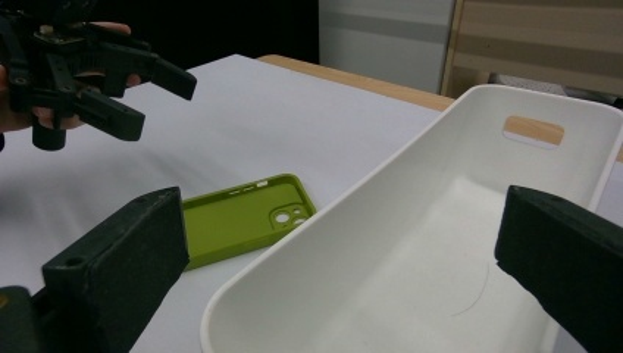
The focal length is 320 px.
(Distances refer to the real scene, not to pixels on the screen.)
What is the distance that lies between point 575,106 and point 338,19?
169.4cm

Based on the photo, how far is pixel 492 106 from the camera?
0.858ft

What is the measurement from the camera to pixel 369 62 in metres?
1.723

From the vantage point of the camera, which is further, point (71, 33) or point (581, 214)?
point (71, 33)

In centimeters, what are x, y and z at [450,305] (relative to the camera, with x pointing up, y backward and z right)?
(-8.5, -20.8, 9.1)

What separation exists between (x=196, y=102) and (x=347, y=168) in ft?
1.014

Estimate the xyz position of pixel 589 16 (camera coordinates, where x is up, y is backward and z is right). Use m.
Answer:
(0.528, -1.056, 0.927)

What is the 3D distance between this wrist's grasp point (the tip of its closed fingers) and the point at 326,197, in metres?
0.193

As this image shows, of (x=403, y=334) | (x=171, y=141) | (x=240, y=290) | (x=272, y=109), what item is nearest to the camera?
(x=240, y=290)

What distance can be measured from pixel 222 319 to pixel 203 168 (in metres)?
0.261

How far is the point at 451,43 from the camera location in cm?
138.9

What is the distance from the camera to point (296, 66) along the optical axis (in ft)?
2.242

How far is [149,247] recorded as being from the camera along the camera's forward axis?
2.78 inches

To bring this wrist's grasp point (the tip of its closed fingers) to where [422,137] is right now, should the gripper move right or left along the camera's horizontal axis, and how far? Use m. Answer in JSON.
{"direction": "right", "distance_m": 0.063}

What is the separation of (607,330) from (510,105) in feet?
0.757

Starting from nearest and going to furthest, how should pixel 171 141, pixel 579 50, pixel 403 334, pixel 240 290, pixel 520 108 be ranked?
pixel 240 290 → pixel 403 334 → pixel 520 108 → pixel 171 141 → pixel 579 50

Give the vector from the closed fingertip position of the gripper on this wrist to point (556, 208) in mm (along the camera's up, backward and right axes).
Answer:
(-1, 39, 48)

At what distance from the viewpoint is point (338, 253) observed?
6.98 inches

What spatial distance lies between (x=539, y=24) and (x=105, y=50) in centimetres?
141.8

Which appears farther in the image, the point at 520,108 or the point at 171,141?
the point at 171,141

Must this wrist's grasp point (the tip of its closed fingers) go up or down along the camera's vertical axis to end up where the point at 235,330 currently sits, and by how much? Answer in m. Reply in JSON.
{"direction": "down", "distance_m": 0.057}

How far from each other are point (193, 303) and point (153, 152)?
24.0 cm

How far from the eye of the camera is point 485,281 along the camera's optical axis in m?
0.220

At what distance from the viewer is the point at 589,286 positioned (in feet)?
0.211

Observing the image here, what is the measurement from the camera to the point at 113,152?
0.404 metres

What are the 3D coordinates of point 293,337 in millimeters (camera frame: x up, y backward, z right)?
(-88, -173, -10)

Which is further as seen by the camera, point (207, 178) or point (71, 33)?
point (207, 178)
